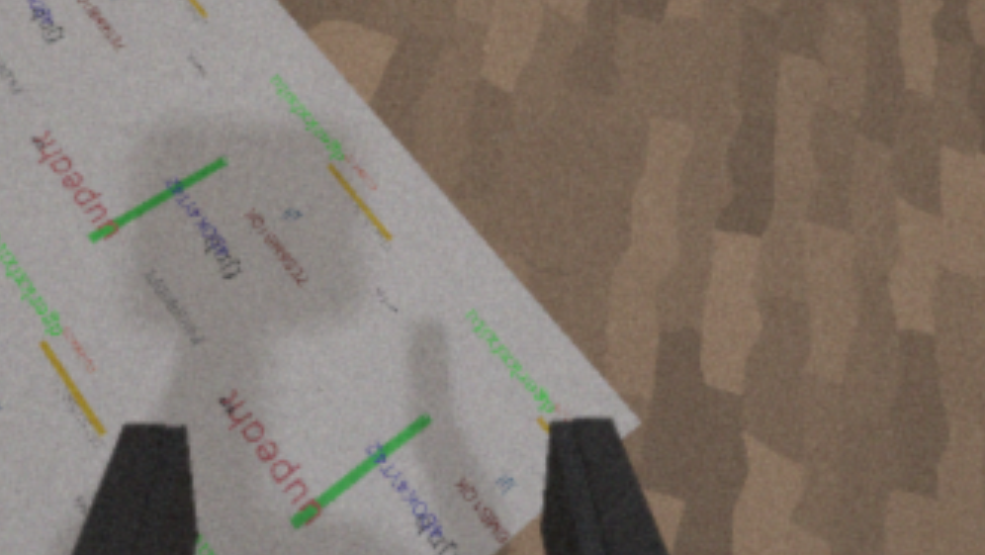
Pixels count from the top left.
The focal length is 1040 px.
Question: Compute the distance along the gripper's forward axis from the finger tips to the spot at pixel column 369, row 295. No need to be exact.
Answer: Ignoring sideways offset, the spot at pixel column 369, row 295 is ahead of the fingertips along the tool axis by 10 centimeters.

